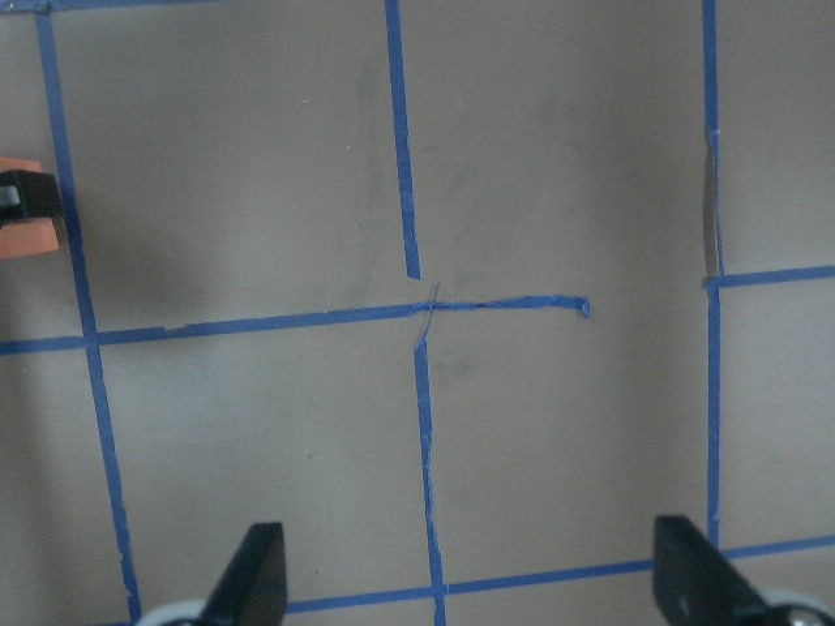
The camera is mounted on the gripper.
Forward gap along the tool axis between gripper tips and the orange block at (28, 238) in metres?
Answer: 0.238
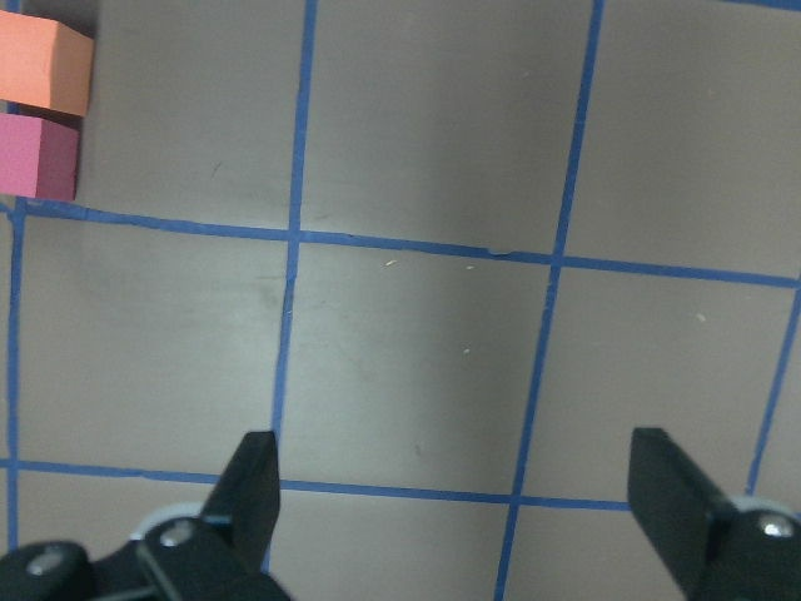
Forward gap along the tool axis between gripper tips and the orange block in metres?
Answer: 0.300
